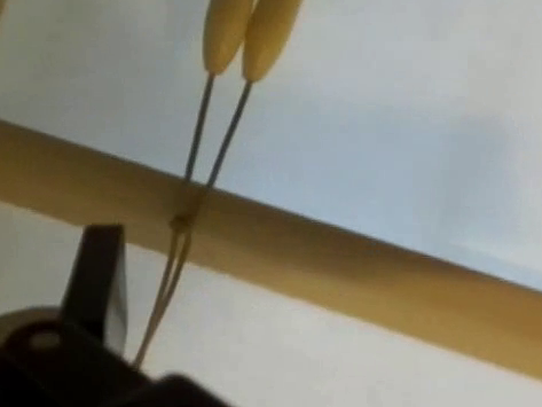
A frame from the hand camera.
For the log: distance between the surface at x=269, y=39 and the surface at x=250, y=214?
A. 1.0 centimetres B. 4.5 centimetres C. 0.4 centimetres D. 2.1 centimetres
B. 4.5 centimetres
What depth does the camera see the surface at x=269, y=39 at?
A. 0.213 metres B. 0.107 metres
A. 0.213 metres
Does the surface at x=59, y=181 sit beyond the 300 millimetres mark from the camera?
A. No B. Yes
A. No
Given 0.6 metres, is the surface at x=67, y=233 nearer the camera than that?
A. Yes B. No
A. Yes
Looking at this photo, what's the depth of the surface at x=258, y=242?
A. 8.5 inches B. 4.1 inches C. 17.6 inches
A. 8.5 inches
